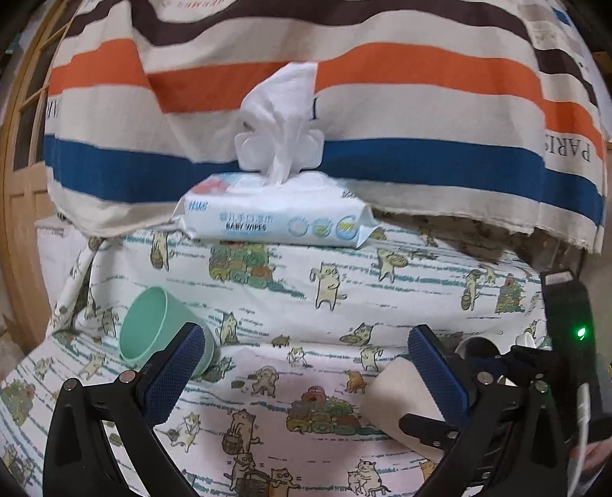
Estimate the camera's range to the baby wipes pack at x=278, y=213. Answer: The image puts the baby wipes pack at x=278, y=213 at a depth of 23.1 cm.
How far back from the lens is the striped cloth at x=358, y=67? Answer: In camera coordinates, the striped cloth at x=358, y=67 has a depth of 24.3 cm.
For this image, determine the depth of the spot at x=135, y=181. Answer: The camera is separated from the spot at x=135, y=181 by 22.9 cm.
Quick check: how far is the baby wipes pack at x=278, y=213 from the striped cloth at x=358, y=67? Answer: The actual distance between the baby wipes pack at x=278, y=213 and the striped cloth at x=358, y=67 is close to 22.1 cm.
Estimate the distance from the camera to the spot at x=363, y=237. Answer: Looking through the camera, the spot at x=363, y=237 is about 25.3 cm away.
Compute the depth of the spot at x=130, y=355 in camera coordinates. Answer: The estimated depth of the spot at x=130, y=355 from the camera is 18.8 cm.
